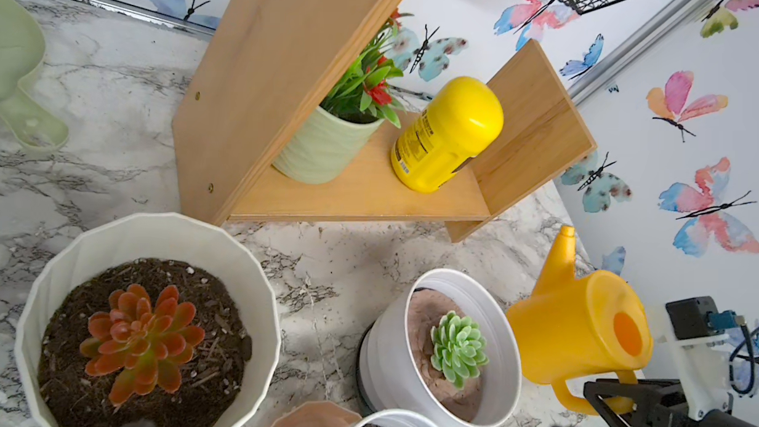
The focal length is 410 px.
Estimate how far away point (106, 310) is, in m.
0.266
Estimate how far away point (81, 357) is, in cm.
24.9
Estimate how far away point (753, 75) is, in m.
0.664
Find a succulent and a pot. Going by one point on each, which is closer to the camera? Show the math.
Succulent: at (141, 339), depth ≈ 24.3 cm
Pot: at (144, 234), depth ≈ 27.5 cm
Comparison: 24.3 < 27.5
Answer: succulent
